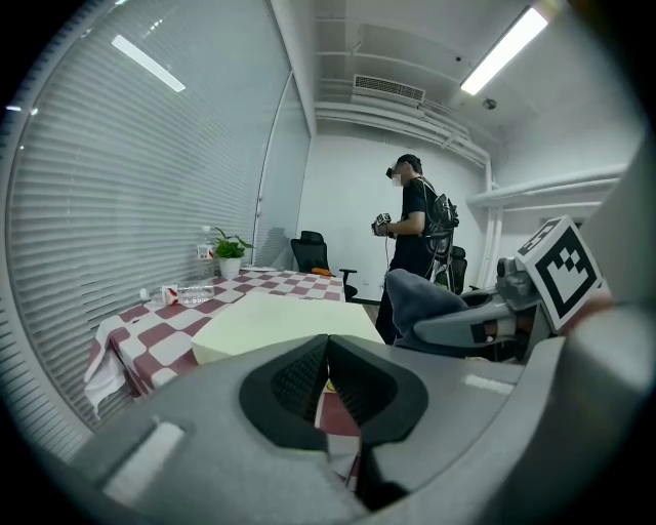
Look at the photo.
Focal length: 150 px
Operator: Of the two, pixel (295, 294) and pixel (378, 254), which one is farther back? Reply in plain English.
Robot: From the camera's viewpoint, the farther of pixel (295, 294) and pixel (378, 254) is pixel (378, 254).
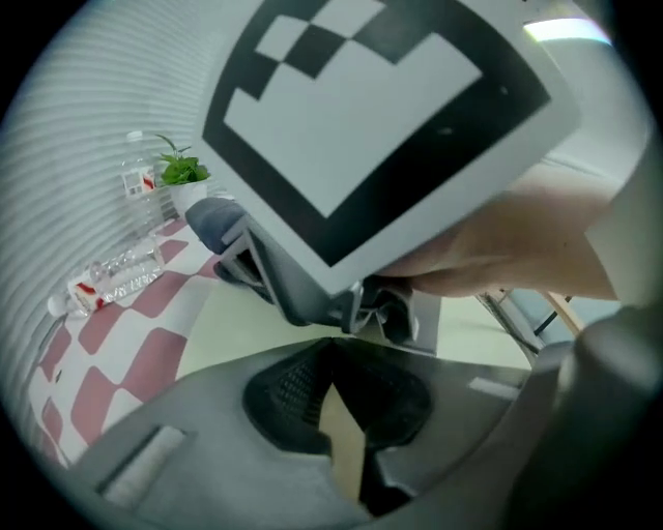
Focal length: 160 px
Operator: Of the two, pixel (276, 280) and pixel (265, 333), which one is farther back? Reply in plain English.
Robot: From the camera's viewpoint, the farther of pixel (276, 280) and pixel (265, 333) is pixel (265, 333).
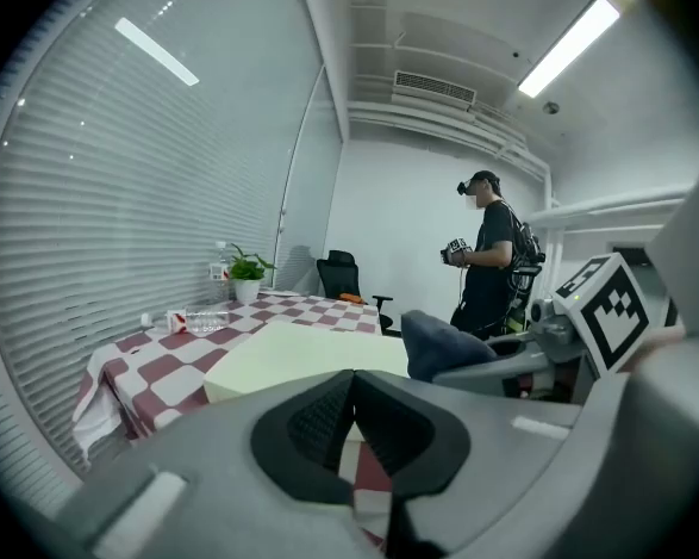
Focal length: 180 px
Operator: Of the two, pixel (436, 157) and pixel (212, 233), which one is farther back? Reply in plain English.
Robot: From the camera's viewpoint, the farther of pixel (436, 157) and pixel (212, 233) is pixel (436, 157).
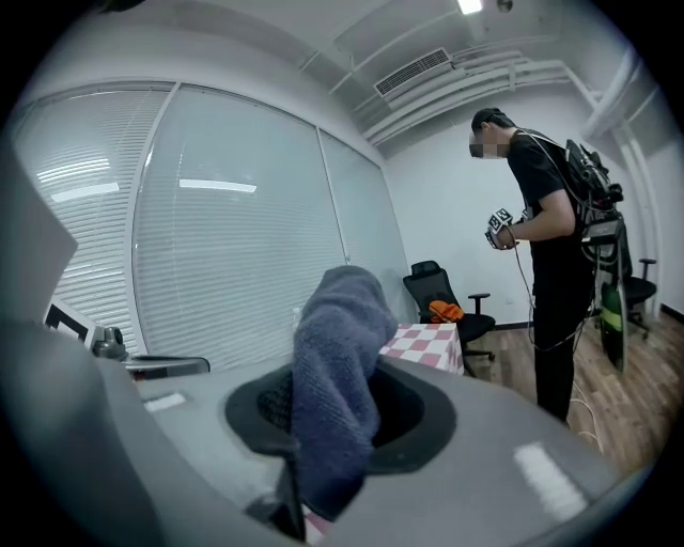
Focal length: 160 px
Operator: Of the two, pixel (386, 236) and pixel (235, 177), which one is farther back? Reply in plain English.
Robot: From the camera's viewpoint, the farther of pixel (386, 236) and pixel (235, 177) is pixel (386, 236).
